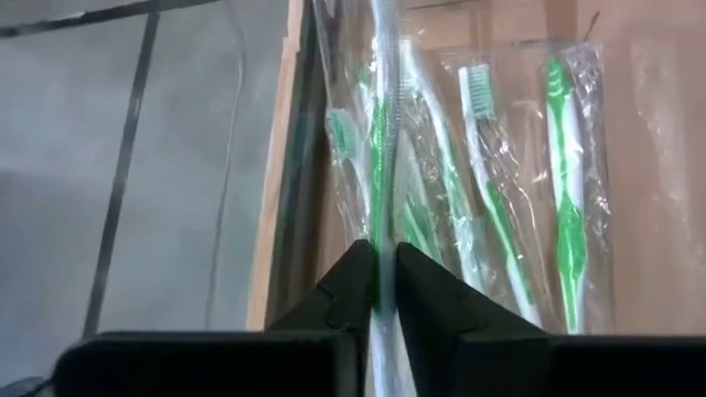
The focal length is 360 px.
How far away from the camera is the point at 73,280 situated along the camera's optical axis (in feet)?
4.870

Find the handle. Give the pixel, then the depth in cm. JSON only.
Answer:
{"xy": [380, 225], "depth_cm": 10.2}

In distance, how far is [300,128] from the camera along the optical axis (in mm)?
211

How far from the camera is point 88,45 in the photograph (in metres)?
1.733

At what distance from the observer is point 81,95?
168.2cm

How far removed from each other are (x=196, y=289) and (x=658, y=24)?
137.7cm

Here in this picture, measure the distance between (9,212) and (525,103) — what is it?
2.310m

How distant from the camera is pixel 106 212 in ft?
4.893

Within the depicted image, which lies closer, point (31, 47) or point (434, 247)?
point (434, 247)

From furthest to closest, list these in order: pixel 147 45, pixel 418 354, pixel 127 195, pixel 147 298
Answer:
pixel 147 45
pixel 127 195
pixel 147 298
pixel 418 354

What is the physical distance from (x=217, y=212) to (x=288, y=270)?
1.196 metres

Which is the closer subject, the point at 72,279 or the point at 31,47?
the point at 72,279

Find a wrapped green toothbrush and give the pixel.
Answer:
[380, 131]

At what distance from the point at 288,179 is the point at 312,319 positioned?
5.97 inches

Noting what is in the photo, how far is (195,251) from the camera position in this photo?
1308 millimetres

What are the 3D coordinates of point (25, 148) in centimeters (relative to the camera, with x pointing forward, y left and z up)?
(174.4, 162.9, 26.5)

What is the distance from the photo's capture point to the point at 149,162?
4.779 feet

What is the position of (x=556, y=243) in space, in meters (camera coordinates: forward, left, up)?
(0.161, -0.091, -0.019)

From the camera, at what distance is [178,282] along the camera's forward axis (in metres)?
1.310
